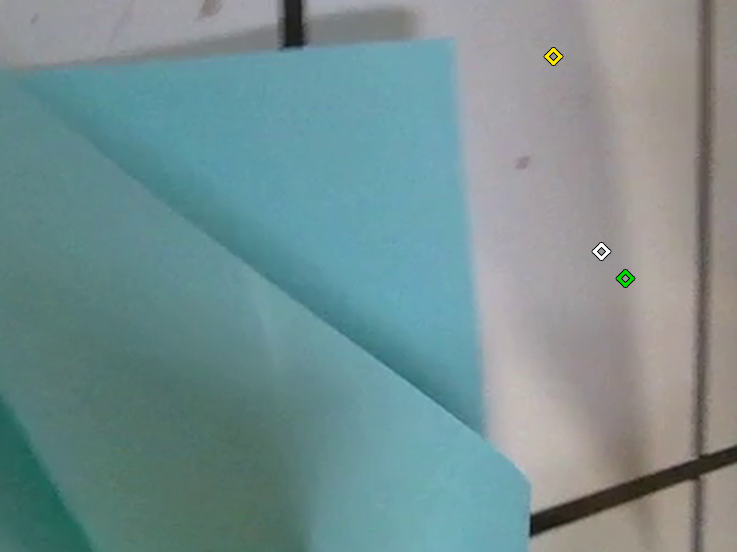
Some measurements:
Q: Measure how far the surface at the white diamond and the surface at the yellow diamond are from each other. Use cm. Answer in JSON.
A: {"result_cm": 3.4}
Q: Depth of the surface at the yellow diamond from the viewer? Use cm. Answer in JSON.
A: {"result_cm": 14.0}
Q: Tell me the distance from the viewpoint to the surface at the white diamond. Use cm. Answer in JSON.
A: {"result_cm": 15.0}
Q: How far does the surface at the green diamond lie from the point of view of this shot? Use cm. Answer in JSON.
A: {"result_cm": 15.6}
